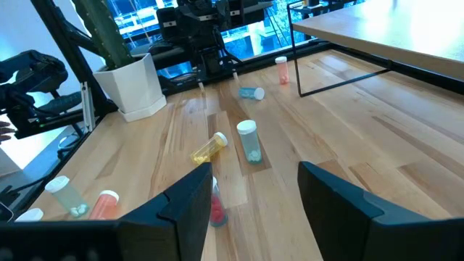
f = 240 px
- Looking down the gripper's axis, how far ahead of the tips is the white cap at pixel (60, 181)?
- 17.8 centimetres
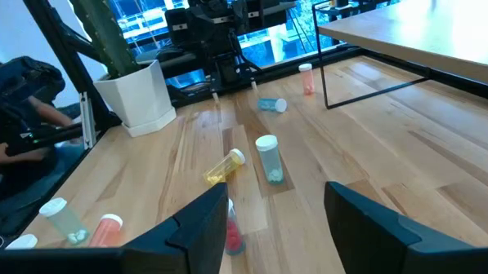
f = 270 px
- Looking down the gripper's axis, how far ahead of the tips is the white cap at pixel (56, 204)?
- 17.8 centimetres
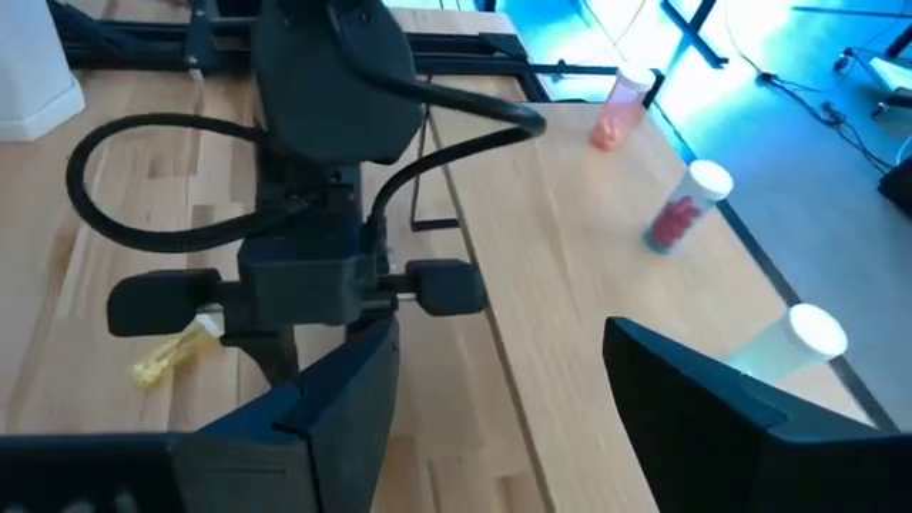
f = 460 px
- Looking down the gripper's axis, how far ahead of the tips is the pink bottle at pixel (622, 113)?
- 26.7 centimetres
